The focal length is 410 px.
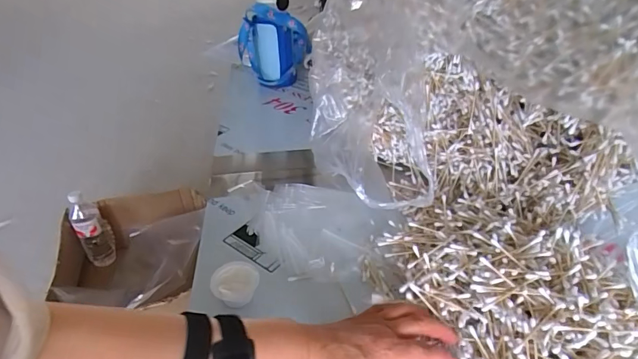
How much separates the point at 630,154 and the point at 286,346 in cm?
44.4

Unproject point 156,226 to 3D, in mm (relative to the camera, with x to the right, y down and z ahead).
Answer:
(-451, 130, 1139)

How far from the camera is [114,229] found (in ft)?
3.708

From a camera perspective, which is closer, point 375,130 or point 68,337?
point 68,337

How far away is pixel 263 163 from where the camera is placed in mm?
717

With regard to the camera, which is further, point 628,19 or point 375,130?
point 375,130

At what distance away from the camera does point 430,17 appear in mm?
559

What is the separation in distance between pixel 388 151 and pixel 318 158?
0.114m

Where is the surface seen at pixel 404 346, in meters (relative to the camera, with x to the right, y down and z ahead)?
(0.079, 0.153, 0.374)

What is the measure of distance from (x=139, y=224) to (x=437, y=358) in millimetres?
974

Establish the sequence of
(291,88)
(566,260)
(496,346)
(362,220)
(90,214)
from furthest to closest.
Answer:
(90,214)
(291,88)
(362,220)
(566,260)
(496,346)

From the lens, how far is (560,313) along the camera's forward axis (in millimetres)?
377

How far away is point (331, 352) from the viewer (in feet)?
1.186

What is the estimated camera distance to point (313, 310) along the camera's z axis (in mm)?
483

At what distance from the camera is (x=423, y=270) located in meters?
0.448

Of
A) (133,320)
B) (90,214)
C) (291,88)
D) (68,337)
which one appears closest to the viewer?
(68,337)

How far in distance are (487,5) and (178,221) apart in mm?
912

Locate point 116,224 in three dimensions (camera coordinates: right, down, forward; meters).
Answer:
(-0.554, 0.125, 1.122)

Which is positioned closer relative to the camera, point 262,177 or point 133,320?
point 133,320

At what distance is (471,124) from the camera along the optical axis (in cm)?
58.6

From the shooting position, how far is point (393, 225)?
534 millimetres

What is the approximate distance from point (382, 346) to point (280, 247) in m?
0.211

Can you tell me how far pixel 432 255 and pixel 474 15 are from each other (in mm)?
324
